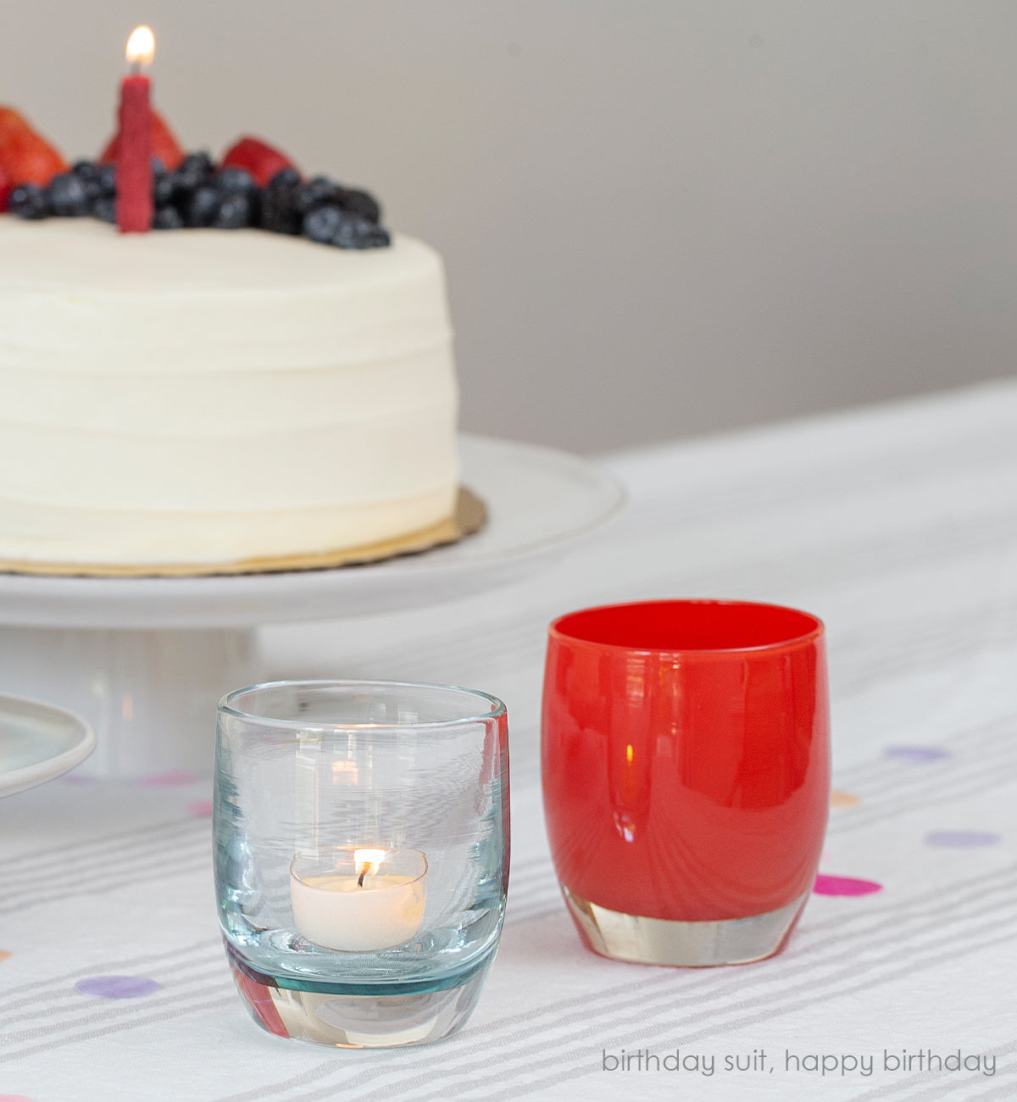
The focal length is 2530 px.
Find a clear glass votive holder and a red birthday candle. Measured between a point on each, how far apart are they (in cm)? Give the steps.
Clear glass votive holder: pixel (359, 856), depth ≈ 63.4 cm
Red birthday candle: pixel (135, 139), depth ≈ 95.5 cm
Gap in the image plane ≈ 25.4 cm
Depth gap = 95.5 - 63.4 = 32.1 cm
Straight-line distance = √(gap in the image plane² + depth gap²) = √(25.4² + 32.1²) = 40.9 cm
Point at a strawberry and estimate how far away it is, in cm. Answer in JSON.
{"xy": [158, 144], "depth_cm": 108.1}
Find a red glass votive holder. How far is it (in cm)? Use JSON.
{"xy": [685, 776], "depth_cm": 69.0}
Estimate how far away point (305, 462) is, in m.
0.909
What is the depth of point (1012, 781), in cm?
89.1
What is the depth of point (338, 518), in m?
0.919
